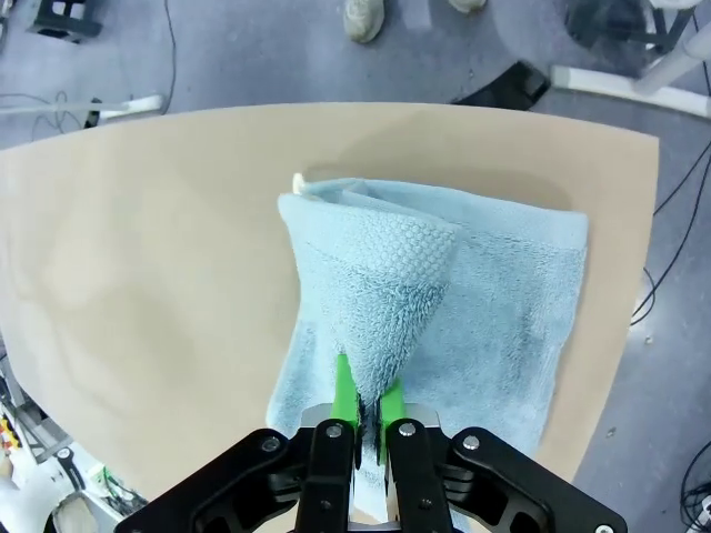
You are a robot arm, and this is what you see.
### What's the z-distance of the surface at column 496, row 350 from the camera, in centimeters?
~24.4 cm

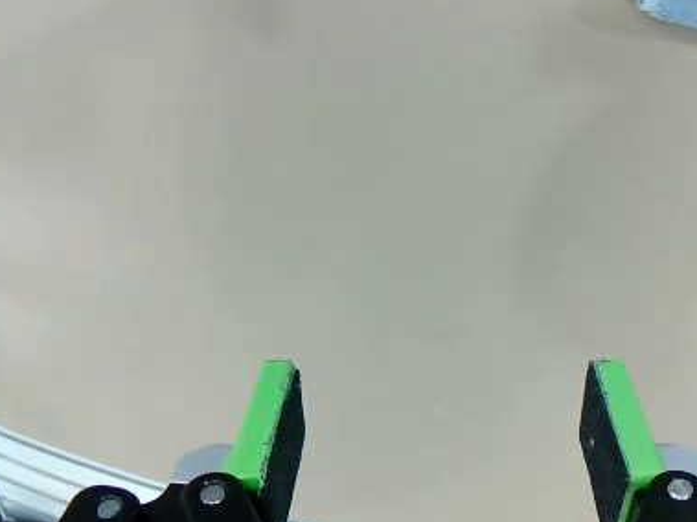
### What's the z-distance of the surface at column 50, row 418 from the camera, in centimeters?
~46.8 cm

